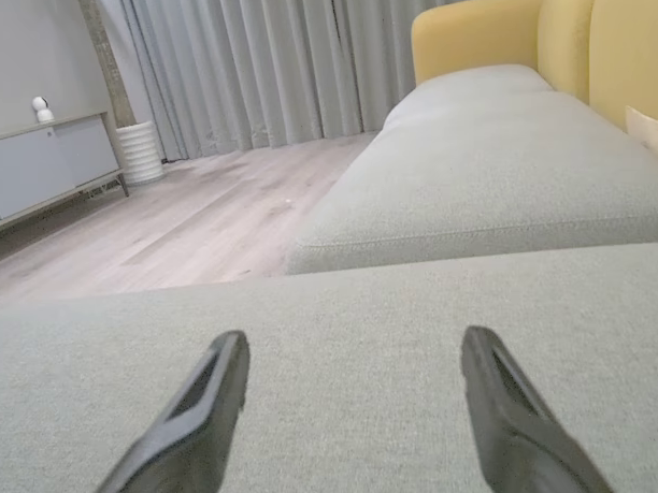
Say whether the surface at (623,115) is located less than 70 centimetres from the camera that shot this. (Y/N) N
What's the camera depth reading for the surface at (408,492)? The surface at (408,492) sits about 22.5 centimetres away.
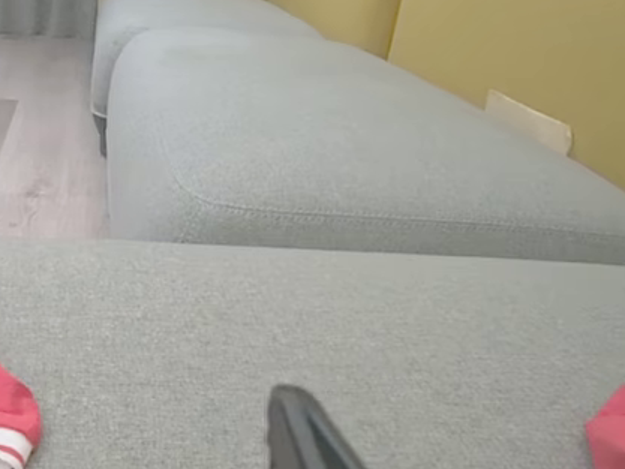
Say whether the surface at (577,50) is located less than 200 centimetres from the camera that shot this. (Y/N) Y
What's the camera depth reading for the surface at (612,337)? The surface at (612,337) sits about 45.3 centimetres away.
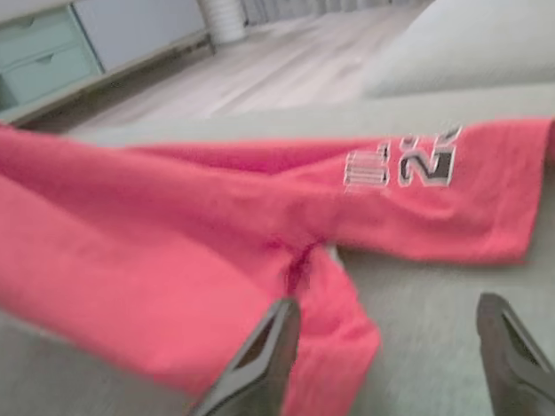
Say whether the surface at (237,208) is located less than 9 centimetres from the camera that shot this. (Y/N) N
What's the camera depth reading for the surface at (192,198)? The surface at (192,198) sits about 21.7 centimetres away.
